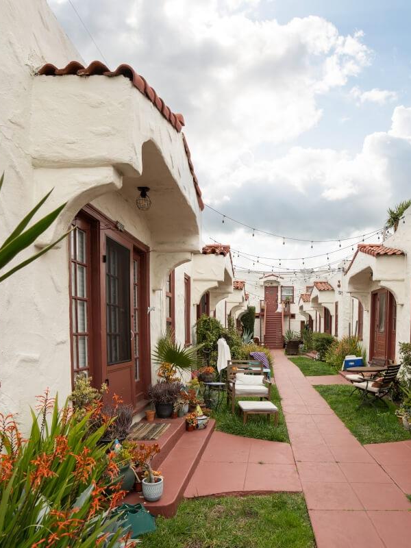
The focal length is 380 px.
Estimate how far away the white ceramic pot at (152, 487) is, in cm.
327.9
